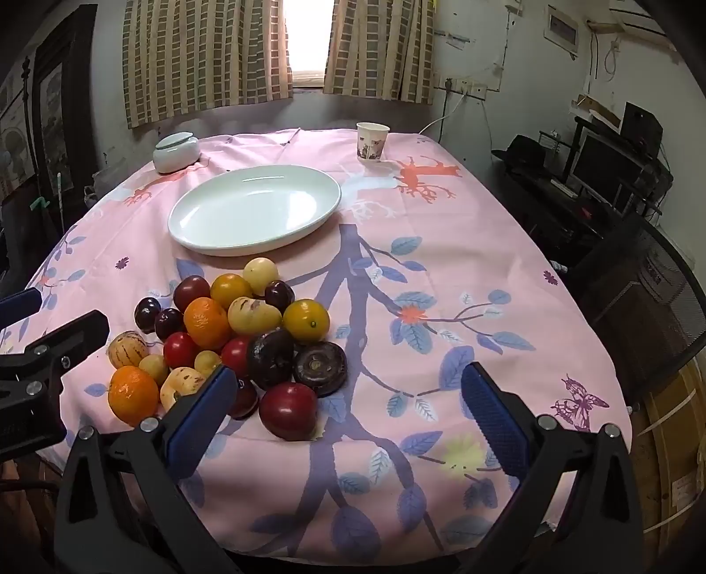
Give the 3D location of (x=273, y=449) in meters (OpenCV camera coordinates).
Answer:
(-0.047, 0.099, 0.142)

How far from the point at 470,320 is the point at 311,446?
18.5cm

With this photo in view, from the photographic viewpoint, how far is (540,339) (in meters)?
0.22

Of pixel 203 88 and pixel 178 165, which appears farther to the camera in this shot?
pixel 203 88

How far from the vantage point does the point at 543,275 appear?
29.5 centimetres

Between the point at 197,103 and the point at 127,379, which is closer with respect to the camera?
the point at 127,379

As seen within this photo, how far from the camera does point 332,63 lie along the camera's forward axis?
2.719ft

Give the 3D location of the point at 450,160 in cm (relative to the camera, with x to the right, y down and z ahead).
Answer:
(25.1, -31.8, 58.7)

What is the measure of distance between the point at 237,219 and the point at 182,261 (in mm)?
105

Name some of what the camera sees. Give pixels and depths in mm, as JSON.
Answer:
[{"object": "red plum", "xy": [288, 410], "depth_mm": 153}]

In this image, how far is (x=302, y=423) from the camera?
15.3cm

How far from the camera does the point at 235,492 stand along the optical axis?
11.7cm

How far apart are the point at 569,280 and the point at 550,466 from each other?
0.82 metres

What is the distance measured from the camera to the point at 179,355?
0.19 meters

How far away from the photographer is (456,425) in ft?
0.54

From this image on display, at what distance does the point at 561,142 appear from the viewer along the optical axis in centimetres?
90.4

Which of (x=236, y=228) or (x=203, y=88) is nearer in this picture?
(x=236, y=228)

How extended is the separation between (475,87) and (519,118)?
297 millimetres
